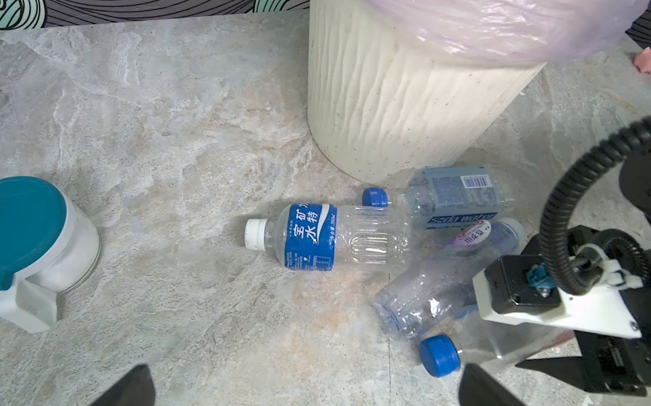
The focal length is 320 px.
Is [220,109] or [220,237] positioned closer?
[220,237]

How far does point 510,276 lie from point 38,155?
0.50m

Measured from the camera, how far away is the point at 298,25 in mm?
537

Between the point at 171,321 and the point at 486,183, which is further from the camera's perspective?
the point at 486,183

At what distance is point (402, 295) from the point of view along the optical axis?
30.1 centimetres

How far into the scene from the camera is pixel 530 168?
17.87 inches

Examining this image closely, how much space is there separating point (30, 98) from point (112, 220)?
0.734 feet

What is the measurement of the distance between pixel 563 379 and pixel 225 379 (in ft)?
0.89

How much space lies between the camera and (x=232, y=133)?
0.41 m

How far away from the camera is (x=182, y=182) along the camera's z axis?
0.37 meters

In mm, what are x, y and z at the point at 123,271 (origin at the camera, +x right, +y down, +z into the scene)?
(-208, 66, 315)

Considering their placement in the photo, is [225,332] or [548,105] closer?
[225,332]

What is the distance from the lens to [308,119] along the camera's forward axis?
429 millimetres

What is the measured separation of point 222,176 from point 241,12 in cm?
34.2

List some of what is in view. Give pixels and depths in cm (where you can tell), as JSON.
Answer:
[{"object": "soda-water bottle", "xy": [454, 198]}, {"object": "crushed bottle", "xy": [424, 296], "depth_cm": 29.9}, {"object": "teal-lidded white cup", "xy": [17, 241], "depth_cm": 23.9}]

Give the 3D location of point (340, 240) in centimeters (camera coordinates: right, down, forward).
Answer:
(1.3, 3.3, 30.1)

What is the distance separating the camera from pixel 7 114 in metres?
0.38

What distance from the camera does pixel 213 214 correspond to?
357 millimetres
